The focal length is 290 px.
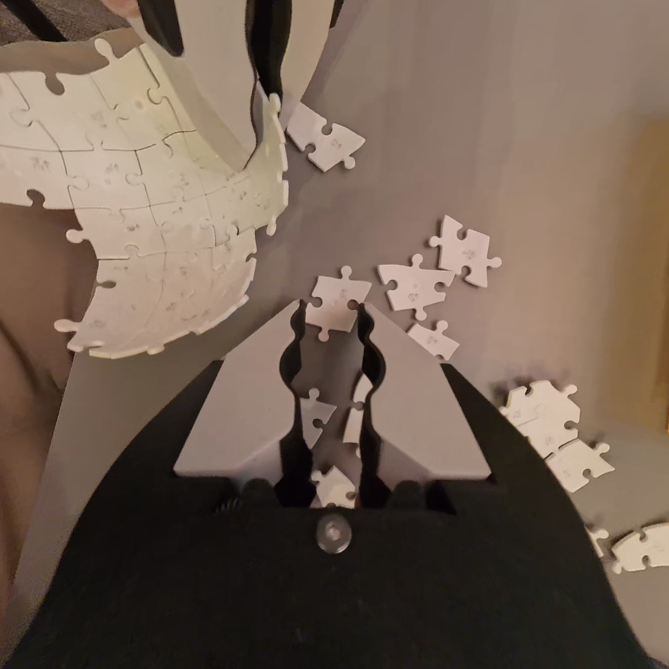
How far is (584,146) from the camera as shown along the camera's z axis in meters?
0.157

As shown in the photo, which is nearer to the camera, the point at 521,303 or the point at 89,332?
the point at 89,332

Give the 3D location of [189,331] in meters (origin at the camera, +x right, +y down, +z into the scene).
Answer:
(-0.056, -0.001, 0.112)

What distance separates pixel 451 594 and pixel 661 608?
246mm

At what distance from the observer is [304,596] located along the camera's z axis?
43 mm

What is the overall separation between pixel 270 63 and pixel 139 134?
0.224 ft

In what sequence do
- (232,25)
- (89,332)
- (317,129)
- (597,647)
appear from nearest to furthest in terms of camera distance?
(597,647), (232,25), (89,332), (317,129)

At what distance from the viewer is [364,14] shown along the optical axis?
0.149m

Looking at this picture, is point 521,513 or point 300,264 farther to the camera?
point 300,264

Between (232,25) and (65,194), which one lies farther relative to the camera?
(65,194)

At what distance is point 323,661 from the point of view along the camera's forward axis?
0.038 m

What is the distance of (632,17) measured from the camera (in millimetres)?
155

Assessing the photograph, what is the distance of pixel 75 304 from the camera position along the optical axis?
8.07 inches

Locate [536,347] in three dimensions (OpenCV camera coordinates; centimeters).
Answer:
(11.1, 0.7, 16.1)

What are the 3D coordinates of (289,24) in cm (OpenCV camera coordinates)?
(-1.5, -10.3, 9.6)

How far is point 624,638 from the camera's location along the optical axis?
0.043 m

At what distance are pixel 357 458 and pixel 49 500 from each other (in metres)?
0.165

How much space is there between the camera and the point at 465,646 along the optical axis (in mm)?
39

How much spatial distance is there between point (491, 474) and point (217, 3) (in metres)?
0.136

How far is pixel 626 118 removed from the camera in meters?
0.157

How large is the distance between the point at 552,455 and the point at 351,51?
0.787 feet

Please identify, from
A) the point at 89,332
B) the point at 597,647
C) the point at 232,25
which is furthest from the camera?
the point at 89,332

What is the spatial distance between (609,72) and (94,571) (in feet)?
0.915
